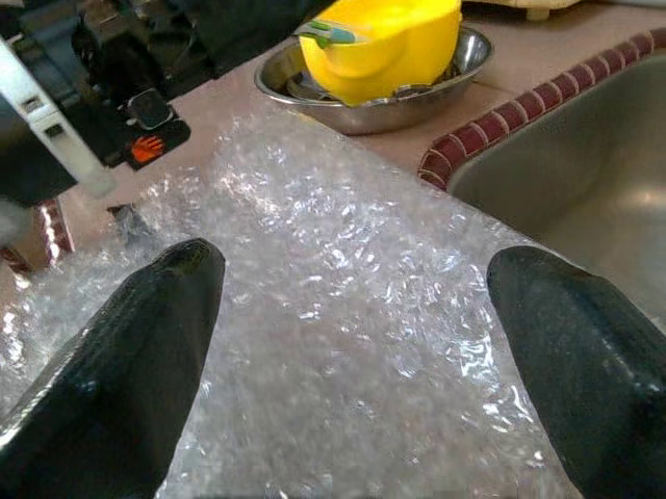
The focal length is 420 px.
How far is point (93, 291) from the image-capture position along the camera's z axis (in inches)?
6.02

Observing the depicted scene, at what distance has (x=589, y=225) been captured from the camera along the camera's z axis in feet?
1.210

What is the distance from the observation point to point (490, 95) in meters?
0.282

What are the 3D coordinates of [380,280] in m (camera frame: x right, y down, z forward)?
(0.014, 0.011, 0.123)

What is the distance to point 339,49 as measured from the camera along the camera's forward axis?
0.235 metres

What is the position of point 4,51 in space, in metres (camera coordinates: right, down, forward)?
(-0.097, -0.057, 0.123)

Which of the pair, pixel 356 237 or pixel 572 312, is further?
pixel 356 237

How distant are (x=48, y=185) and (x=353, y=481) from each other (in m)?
0.138

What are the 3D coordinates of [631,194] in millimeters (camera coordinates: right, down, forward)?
(267, -44, 375)

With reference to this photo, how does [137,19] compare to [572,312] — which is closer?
[572,312]

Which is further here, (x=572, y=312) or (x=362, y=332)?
(x=362, y=332)

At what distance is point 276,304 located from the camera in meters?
0.126

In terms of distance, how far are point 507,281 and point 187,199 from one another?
5.47 inches

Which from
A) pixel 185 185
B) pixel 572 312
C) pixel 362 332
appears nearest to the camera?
pixel 572 312

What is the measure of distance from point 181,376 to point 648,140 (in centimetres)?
41.7

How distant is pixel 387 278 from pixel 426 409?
0.129ft

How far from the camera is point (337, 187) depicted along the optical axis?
156 mm

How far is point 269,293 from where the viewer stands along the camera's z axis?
0.129 meters

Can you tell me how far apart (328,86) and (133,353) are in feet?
0.757

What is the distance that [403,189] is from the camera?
0.147 meters

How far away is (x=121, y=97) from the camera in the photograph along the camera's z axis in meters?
0.142

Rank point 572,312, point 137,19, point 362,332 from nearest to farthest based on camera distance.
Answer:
point 572,312
point 362,332
point 137,19

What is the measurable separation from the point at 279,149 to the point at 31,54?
9.0cm
